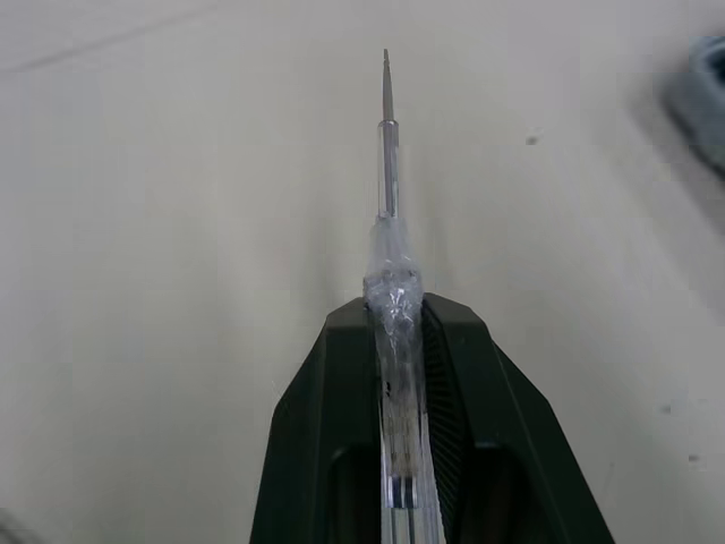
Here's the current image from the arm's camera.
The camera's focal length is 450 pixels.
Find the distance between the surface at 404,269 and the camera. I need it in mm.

92

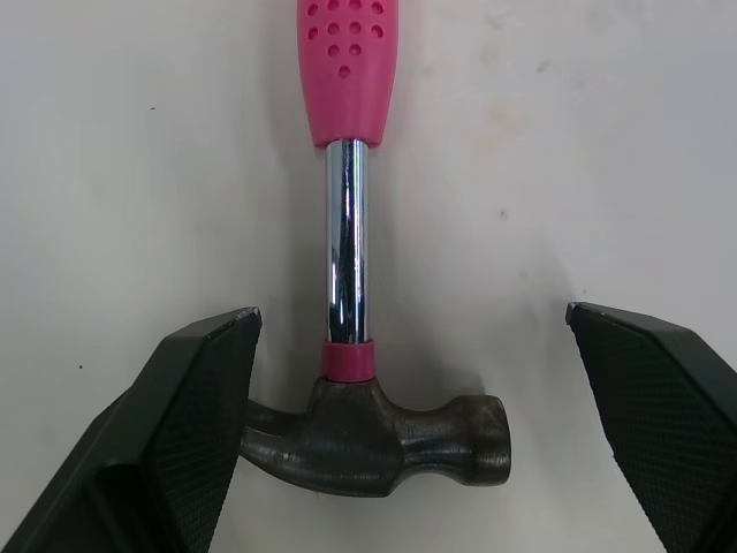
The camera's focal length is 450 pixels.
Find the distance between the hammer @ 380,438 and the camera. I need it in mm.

93

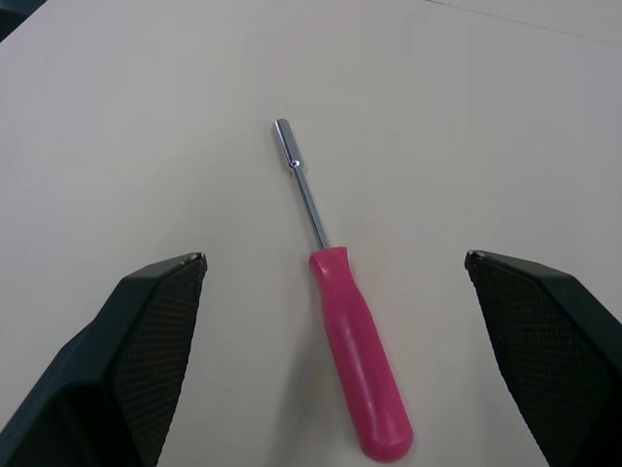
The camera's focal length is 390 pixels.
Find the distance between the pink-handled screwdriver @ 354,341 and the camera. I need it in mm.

142

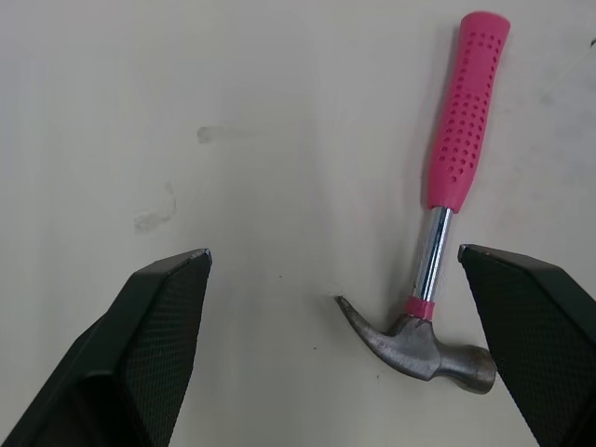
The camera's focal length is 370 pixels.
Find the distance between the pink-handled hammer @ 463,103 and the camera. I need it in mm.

173

